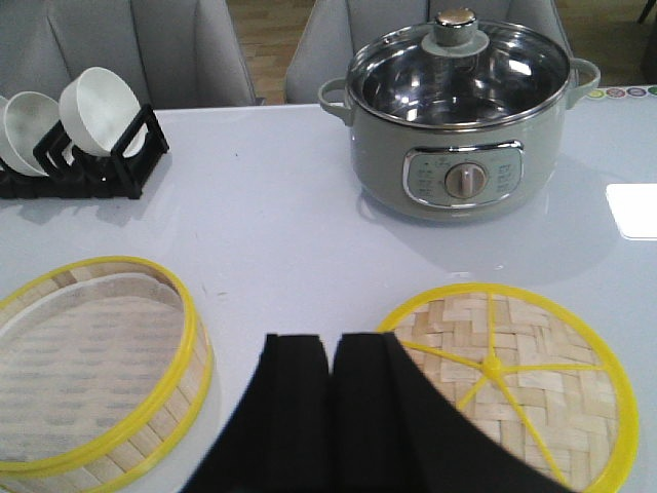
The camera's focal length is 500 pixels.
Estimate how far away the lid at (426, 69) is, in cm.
53.4
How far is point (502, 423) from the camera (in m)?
0.387
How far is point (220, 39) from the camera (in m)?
0.870
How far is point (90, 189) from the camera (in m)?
0.705
